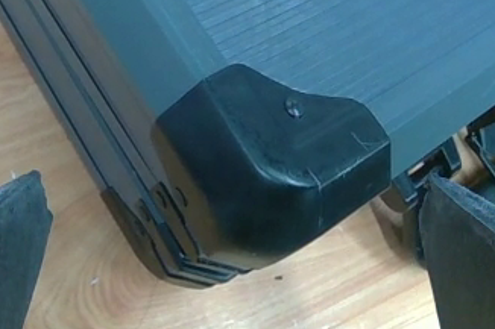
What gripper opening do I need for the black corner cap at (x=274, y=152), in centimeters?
Somewhere near 5.3 cm.
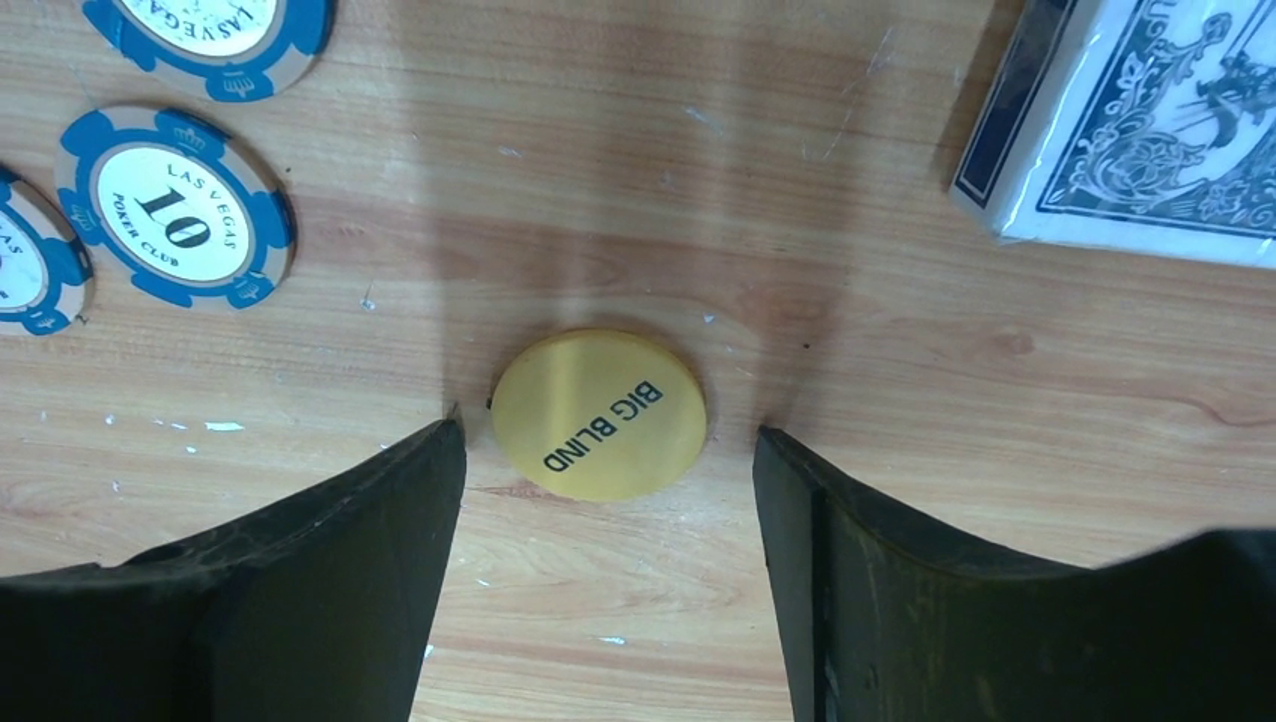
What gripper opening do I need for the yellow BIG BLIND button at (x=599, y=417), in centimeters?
Somewhere near 4.7 cm.
